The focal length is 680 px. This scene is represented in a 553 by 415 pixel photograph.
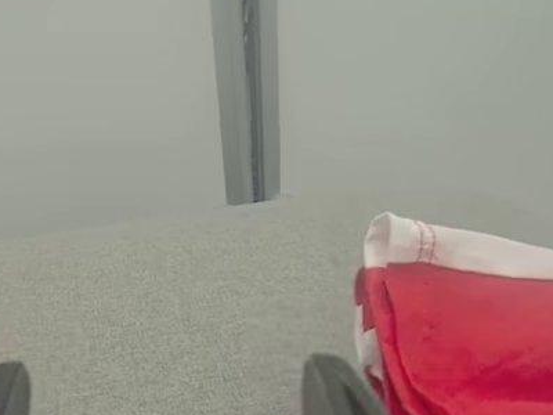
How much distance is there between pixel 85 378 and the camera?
0.934 feet

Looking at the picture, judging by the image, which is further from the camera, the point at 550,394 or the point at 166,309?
the point at 166,309

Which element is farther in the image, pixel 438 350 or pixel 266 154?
pixel 266 154

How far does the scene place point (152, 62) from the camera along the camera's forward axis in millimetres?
721

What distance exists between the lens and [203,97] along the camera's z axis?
749 millimetres

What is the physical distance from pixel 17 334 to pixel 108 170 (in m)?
0.448

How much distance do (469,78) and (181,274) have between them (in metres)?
0.536

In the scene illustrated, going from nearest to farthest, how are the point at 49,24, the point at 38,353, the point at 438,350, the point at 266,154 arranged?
1. the point at 438,350
2. the point at 38,353
3. the point at 49,24
4. the point at 266,154

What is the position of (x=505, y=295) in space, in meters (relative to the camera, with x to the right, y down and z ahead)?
(0.075, 0.030, 0.243)

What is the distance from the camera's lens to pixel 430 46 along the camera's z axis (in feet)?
2.602

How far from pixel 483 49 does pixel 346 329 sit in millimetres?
560

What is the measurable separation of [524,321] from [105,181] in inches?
23.13

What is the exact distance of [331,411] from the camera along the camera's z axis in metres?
0.093

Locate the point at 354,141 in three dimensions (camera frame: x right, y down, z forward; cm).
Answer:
(8.2, -7.1, 81.3)

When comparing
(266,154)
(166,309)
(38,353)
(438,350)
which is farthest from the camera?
(266,154)

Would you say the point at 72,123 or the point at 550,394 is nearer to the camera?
the point at 550,394

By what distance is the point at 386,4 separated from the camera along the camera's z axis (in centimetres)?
76.2

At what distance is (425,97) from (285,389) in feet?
1.912

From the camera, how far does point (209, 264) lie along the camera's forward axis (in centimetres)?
39.1

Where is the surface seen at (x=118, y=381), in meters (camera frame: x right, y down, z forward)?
(-0.069, 0.075, 0.283)

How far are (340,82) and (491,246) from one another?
1.804 feet

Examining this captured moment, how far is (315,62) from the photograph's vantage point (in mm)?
767

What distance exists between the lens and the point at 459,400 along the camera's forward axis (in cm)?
21.7
